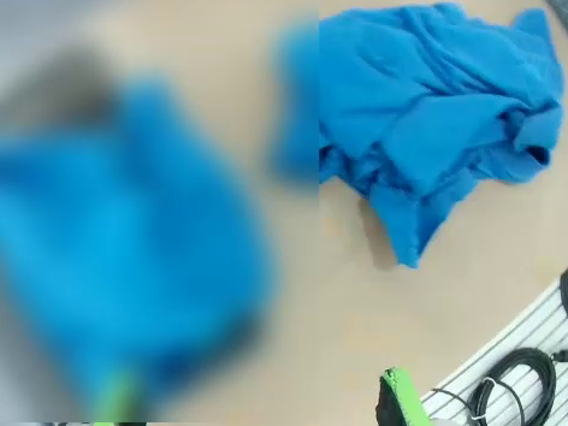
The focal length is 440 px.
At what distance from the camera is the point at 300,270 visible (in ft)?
1.51

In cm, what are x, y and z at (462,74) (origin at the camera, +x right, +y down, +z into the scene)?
(17.7, -13.7, 39.2)

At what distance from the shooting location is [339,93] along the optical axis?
1.302ft

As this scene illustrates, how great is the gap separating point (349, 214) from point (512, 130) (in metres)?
0.21

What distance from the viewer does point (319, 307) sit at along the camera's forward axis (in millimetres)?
458

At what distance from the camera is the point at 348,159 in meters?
0.45

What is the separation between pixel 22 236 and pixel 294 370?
0.31m

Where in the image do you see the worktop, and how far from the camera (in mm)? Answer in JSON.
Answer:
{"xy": [318, 297], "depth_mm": 459}

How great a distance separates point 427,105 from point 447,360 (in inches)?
11.29

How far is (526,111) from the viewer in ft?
1.34

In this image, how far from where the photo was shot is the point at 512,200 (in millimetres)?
490

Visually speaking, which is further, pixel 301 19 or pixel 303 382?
pixel 301 19

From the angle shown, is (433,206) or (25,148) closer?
(25,148)

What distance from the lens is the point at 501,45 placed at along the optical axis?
1.280ft

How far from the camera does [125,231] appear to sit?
0.27m

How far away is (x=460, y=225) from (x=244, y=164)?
25.6cm

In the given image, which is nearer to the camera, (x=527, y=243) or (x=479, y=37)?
(x=479, y=37)

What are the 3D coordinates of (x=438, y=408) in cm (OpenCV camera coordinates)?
(24.5, 29.8, 60.2)
